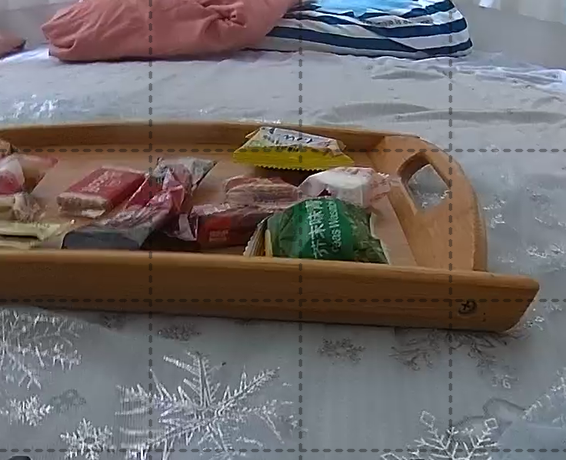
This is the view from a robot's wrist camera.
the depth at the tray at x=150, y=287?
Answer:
22.7cm.
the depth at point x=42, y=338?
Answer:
20.7cm.
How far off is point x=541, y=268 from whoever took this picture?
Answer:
28.0cm.
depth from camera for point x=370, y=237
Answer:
25.2cm.
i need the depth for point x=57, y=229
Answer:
26.8cm.
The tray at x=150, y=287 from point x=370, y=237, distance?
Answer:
9.8cm.
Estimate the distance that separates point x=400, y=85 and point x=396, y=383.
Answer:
76.7cm.
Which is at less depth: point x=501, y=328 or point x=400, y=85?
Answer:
Point x=501, y=328.
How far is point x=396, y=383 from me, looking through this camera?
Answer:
19.9cm.
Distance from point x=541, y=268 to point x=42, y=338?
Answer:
24.2cm.
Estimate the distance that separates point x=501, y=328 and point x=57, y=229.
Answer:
21.2cm.
